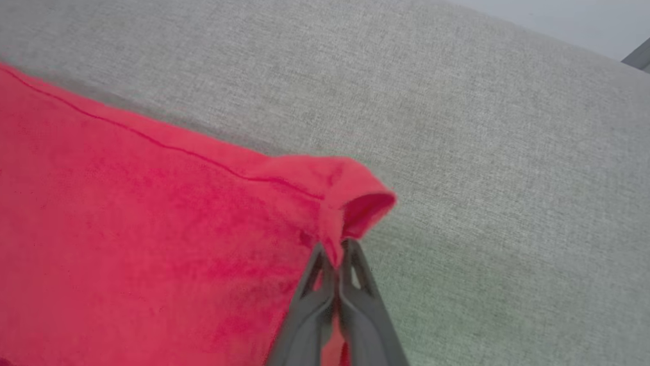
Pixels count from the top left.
Tell me the distance between the camera and the surface at 119,287.
approx. 14.4 centimetres
The surface at 405,291 is how far from the camera?
approx. 15.3 centimetres
The surface at 404,292 or the surface at 443,151, farther from camera?
the surface at 443,151
Estimate how far the surface at 119,287 lies from the surface at 21,64 in the physical scene.
approx. 16.7 centimetres
how far away is the surface at 355,146 from the camera in this shot
approx. 17.8 centimetres
depth from camera for the surface at 21,64
approx. 19.6 centimetres
the surface at 497,162 further than 30 centimetres from cam
Answer yes or no.
no
Give the 3D distance separating the surface at 355,146 and the surface at 443,151.
approx. 5.1 centimetres
